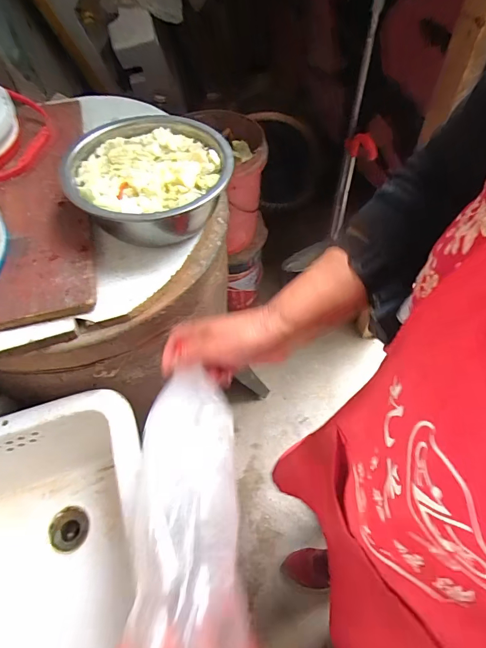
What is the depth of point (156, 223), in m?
0.50
